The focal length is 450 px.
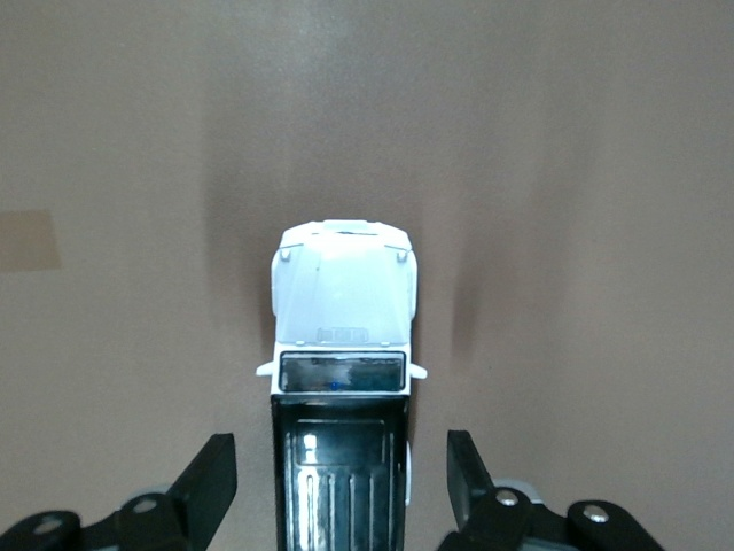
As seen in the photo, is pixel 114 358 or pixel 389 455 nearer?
pixel 389 455

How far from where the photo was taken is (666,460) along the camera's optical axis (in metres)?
0.20

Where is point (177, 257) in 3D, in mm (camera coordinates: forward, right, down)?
(175, -76, -9)

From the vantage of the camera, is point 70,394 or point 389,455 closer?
point 389,455

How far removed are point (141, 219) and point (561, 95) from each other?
167 mm

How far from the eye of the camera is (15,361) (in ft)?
0.60

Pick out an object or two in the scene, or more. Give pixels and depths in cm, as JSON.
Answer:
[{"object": "white jeep toy", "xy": [342, 380], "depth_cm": 14.1}]

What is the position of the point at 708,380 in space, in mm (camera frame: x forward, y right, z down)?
(191, 146, 43)

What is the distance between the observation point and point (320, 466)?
141 millimetres

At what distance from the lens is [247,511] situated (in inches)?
7.82

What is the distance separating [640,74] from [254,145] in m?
0.15

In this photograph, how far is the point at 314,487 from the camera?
141 millimetres

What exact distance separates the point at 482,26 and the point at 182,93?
11.2 cm

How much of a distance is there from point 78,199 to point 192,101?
0.191ft

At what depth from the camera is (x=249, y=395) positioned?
187 millimetres

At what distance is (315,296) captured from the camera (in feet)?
0.48

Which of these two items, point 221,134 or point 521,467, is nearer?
point 221,134

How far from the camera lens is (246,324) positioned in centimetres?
18.1
